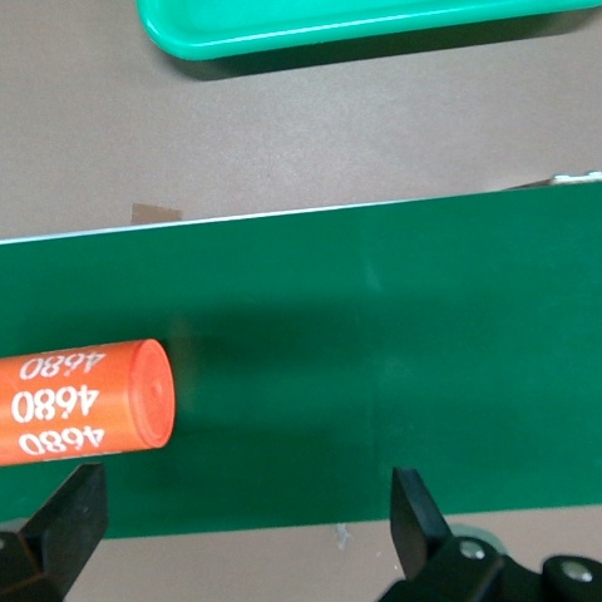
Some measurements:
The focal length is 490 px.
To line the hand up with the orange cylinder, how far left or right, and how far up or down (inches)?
It needs 2.2 in left and 0.9 in up.

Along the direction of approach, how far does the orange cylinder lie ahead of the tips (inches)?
0.6 in more.

